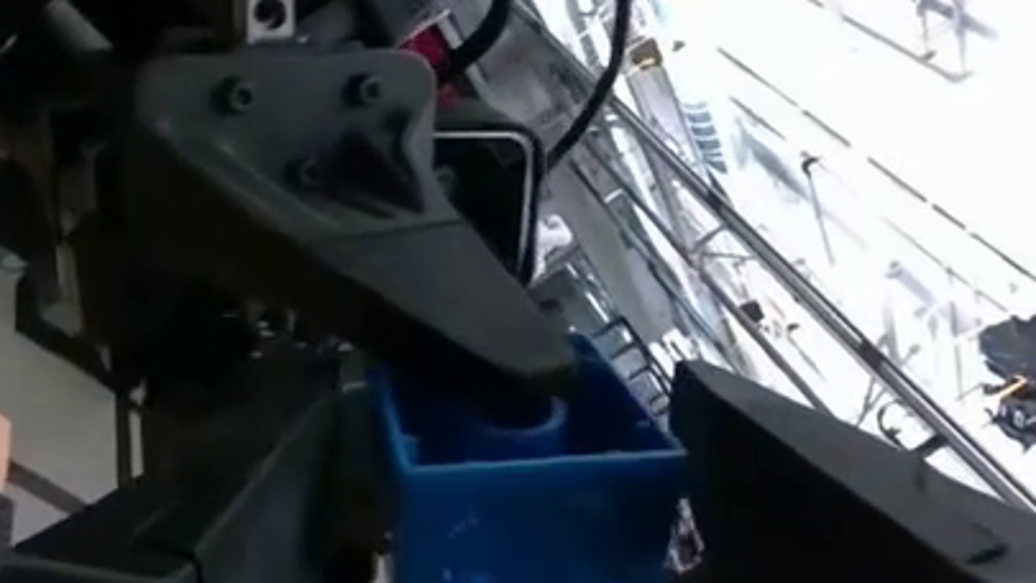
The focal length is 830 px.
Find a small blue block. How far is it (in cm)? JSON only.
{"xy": [535, 520], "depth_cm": 8.7}
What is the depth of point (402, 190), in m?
0.131
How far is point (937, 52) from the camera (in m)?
3.079
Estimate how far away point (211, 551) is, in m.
0.062
